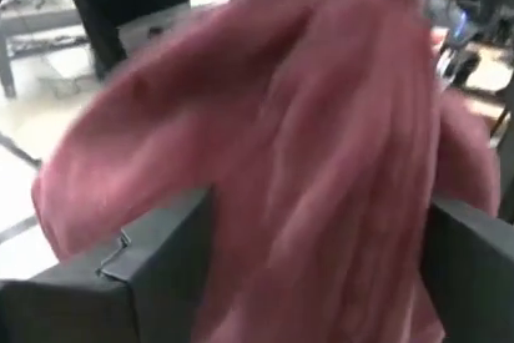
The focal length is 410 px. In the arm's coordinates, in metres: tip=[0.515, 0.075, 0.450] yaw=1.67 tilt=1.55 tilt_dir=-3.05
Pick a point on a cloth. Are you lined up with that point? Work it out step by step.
Cloth: pixel (280, 104)
Spot straight below the gripper: (310, 207)
Gap right in the picture: about -0.013 m
Gap up in the picture: about -0.005 m (measured parallel to the ground, though from here the point appears above the landing spot)
Picture right, in the arm's axes = (cos(yaw), sin(yaw)) = (cos(1.67), sin(1.67)) = (-0.099, 0.995)
Picture up, in the arm's axes = (-sin(yaw), cos(yaw)) = (-0.995, -0.099)
Move = gap right * picture right + gap up * picture up = -0.013 * (-0.099, 0.995) + (-0.005) * (-0.995, -0.099) = (0.006, -0.012) m
Target = tip + move = (0.515, 0.075) + (0.006, -0.012) = (0.521, 0.063) m
Distance to move = sqrt(0.006^2 + (-0.012)^2) = 0.013 m
Lined up (within 0.02 m)? 0.013 < 0.02, so yes
